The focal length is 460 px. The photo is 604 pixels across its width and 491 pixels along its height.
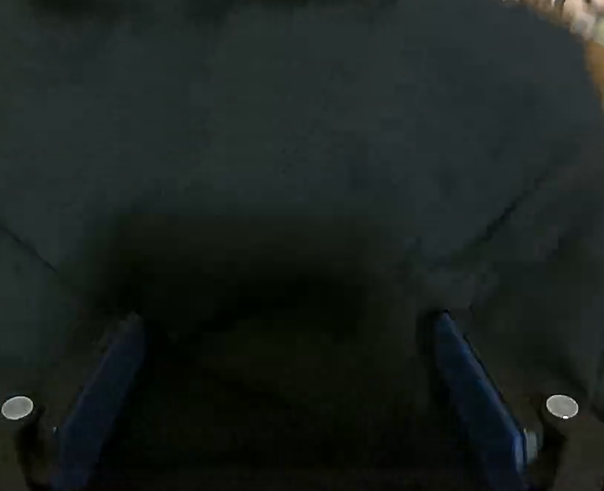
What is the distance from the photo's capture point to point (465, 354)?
9.3 centimetres

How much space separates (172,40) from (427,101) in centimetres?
15.3

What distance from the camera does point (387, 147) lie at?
0.17 metres

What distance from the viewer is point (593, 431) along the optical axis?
67 millimetres

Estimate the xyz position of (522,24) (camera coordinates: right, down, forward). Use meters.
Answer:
(0.124, -0.119, 0.208)

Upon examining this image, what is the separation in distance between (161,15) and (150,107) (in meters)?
0.09

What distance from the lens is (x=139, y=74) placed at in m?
0.22

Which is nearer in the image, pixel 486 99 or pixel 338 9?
pixel 486 99

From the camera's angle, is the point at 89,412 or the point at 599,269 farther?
the point at 599,269

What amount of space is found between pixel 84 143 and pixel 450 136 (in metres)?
0.16

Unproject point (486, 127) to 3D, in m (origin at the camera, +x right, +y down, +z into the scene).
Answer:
(0.075, -0.046, 0.170)

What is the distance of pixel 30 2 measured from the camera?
24.5 cm

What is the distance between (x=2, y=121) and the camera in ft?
0.63

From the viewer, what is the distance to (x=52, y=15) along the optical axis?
244mm

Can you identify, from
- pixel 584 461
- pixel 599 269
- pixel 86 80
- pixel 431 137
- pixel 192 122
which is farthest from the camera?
pixel 86 80

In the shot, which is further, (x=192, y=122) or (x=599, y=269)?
(x=192, y=122)

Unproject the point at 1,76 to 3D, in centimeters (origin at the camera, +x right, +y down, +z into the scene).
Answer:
(-17.7, -9.5, 21.1)

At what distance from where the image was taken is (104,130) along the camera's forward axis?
0.630 feet

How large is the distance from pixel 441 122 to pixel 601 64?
16.3 cm

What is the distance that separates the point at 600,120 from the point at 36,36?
324 mm

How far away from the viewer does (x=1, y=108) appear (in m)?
0.20

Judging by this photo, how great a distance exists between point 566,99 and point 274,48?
14.9cm

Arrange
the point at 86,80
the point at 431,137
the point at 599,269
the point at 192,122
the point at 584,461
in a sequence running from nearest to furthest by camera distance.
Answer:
the point at 584,461, the point at 599,269, the point at 431,137, the point at 192,122, the point at 86,80
